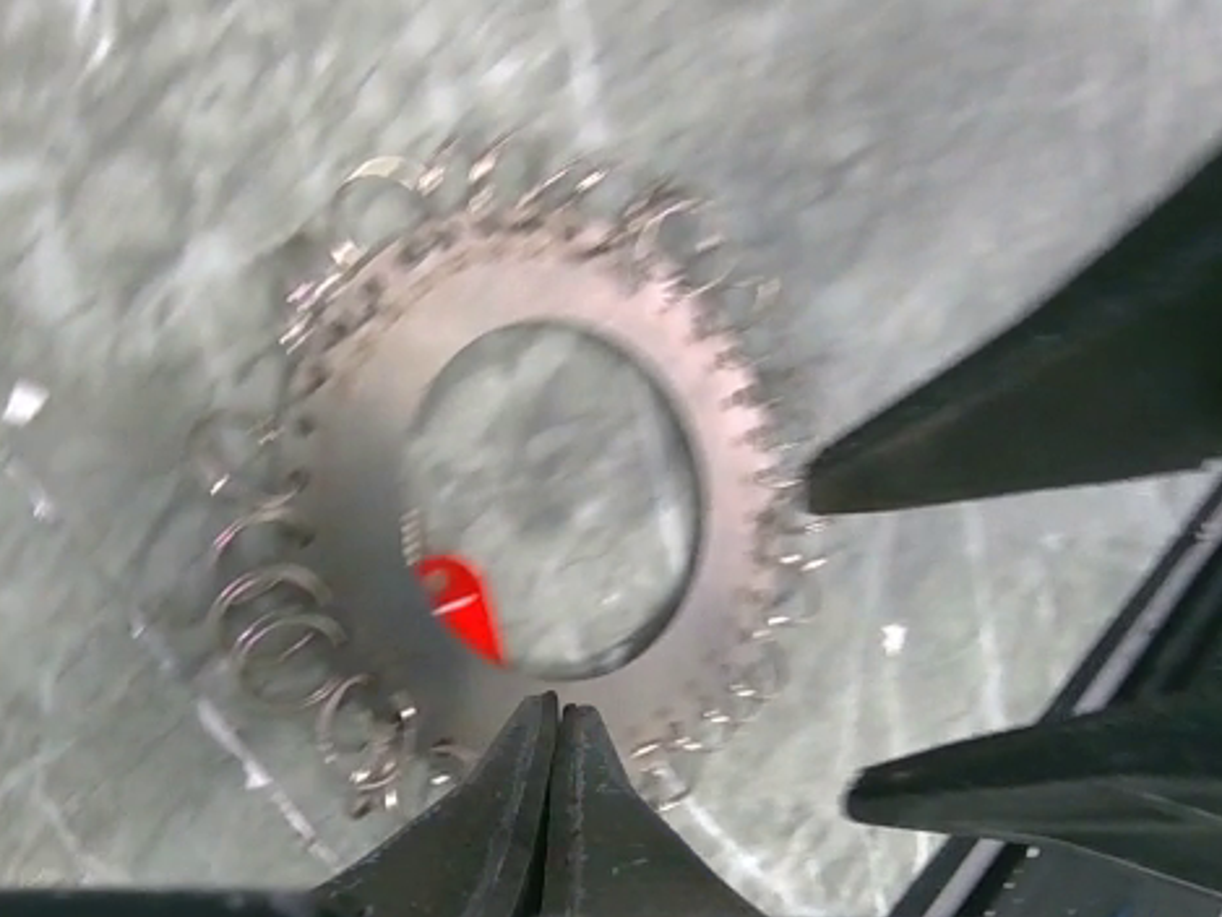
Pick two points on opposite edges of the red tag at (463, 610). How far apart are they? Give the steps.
Actual size ≈ 2.5 cm
Edge pixels: (440, 555), (483, 656)
Apparent size = sqrt((483 - 440)^2 + (656 - 555)^2) = 110 px
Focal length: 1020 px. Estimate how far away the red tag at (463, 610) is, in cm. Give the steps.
Depth = focal length * actual size / apparent size = 1020 * 2.5 / 110 = 23.2 cm
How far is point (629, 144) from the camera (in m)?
0.258
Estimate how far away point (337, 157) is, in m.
0.217
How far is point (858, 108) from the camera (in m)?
0.304
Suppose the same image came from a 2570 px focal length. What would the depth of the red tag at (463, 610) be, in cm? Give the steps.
Depth = focal length * actual size / apparent size = 2570 * 2.5 / 110 = 58.4 cm
